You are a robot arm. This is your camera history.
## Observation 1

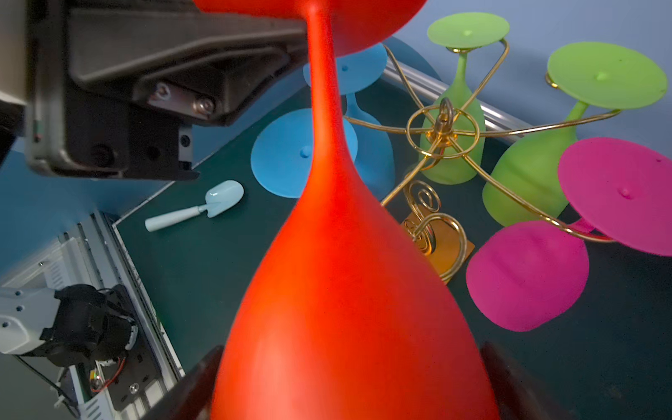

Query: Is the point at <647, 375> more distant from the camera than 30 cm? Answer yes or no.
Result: yes
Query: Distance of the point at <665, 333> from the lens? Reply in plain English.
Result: Along the camera's viewing axis, the point at <665, 333> is 38.9 cm out.
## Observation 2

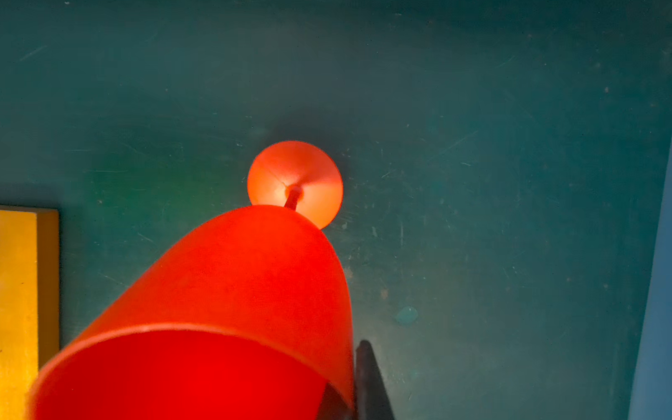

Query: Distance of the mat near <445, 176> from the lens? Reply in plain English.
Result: The distance from the camera to the mat near <445, 176> is 24.5 cm.
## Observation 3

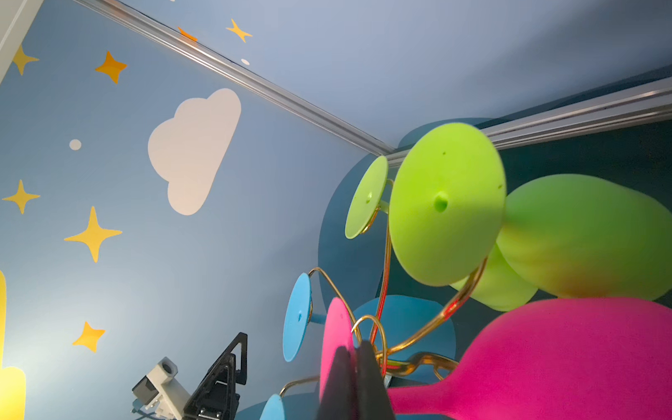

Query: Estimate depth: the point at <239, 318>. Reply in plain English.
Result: Along the camera's viewing axis, the point at <239, 318> is 75.4 cm out.
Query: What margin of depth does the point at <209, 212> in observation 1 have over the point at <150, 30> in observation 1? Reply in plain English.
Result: The range offset of the point at <209, 212> in observation 1 beyond the point at <150, 30> in observation 1 is 52.4 cm.
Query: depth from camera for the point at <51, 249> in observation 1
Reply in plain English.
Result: The range from the camera to the point at <51, 249> in observation 1 is 64.8 cm.
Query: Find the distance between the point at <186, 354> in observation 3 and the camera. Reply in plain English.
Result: The point at <186, 354> in observation 3 has a depth from the camera of 71.9 cm.
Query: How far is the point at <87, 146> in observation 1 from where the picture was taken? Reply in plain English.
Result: The point at <87, 146> in observation 1 has a depth from the camera of 10.2 cm.
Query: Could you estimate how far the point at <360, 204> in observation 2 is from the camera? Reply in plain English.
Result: The distance between the camera and the point at <360, 204> in observation 2 comes out to 24.6 cm.
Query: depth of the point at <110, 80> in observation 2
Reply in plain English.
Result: The distance between the camera and the point at <110, 80> in observation 2 comes out to 22.8 cm.
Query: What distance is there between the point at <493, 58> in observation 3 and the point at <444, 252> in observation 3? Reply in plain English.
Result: The straight-line distance between the point at <493, 58> in observation 3 and the point at <444, 252> in observation 3 is 35.3 cm.
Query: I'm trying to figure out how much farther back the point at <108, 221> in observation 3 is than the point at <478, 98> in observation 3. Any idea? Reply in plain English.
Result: The front-to-back separation from the point at <478, 98> in observation 3 back to the point at <108, 221> in observation 3 is 20.1 cm.
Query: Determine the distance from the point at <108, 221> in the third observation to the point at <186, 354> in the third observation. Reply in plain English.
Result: The straight-line distance between the point at <108, 221> in the third observation and the point at <186, 354> in the third observation is 34.3 cm.
